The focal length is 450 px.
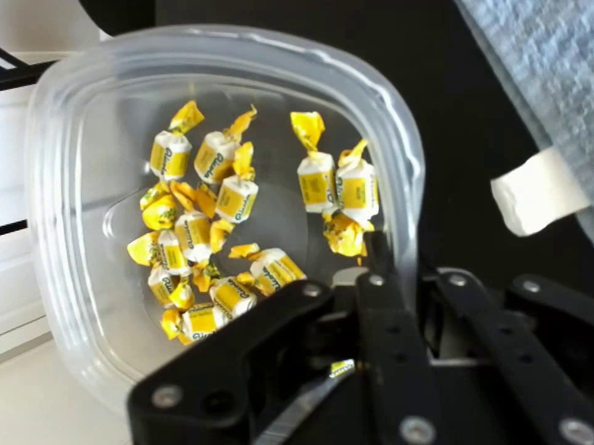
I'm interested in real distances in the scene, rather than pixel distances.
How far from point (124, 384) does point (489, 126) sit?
230 mm

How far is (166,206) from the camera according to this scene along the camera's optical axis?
0.22m

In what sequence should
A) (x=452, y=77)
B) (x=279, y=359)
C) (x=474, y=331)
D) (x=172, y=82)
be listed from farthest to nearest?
(x=452, y=77)
(x=172, y=82)
(x=279, y=359)
(x=474, y=331)

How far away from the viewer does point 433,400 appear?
0.07 meters

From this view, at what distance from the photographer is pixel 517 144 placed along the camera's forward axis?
0.24 meters

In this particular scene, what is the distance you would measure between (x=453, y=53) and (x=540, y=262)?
4.97 inches

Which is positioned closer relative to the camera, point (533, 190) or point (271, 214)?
point (271, 214)

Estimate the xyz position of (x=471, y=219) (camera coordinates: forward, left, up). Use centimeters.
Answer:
(26.8, -10.4, 0.2)

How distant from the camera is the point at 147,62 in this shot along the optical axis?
16.7 centimetres

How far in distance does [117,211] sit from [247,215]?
6.8 centimetres

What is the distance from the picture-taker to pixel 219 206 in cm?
21.3

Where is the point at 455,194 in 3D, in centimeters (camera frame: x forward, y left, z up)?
(27.0, -9.5, 1.6)

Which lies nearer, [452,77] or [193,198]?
[193,198]

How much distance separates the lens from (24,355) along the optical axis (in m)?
1.55

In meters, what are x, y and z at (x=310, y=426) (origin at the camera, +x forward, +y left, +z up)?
(0.081, -0.002, -0.037)

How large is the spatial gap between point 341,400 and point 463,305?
44mm

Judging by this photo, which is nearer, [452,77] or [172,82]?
[172,82]

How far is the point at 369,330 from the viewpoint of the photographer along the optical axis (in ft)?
0.32

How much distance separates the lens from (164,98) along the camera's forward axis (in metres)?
0.20

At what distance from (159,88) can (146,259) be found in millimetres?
84

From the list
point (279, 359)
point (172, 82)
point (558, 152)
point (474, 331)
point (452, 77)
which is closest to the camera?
point (474, 331)

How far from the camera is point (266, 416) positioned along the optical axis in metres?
0.10

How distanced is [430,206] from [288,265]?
0.381 feet
